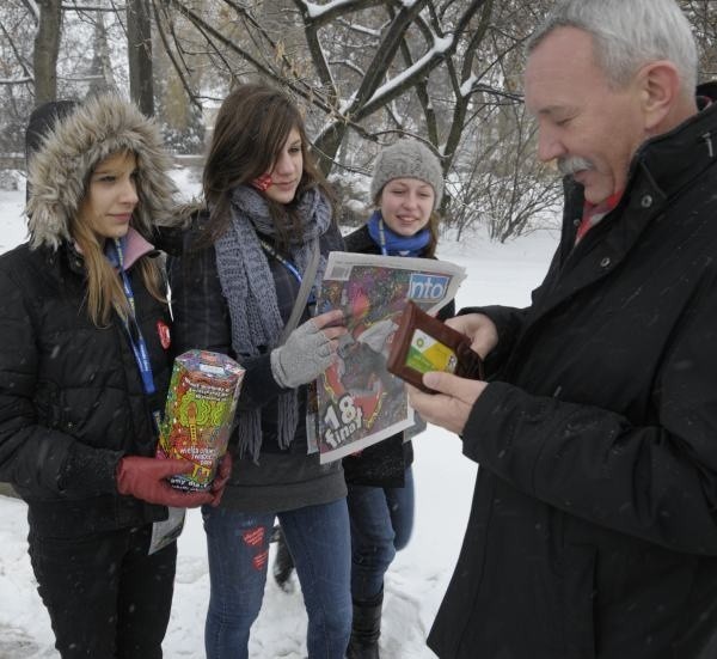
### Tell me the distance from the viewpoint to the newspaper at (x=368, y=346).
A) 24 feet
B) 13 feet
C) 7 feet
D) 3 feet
C

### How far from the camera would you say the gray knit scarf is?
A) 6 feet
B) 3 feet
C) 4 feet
A

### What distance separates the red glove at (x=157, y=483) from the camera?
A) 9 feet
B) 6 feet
B

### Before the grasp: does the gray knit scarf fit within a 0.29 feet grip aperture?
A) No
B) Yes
A

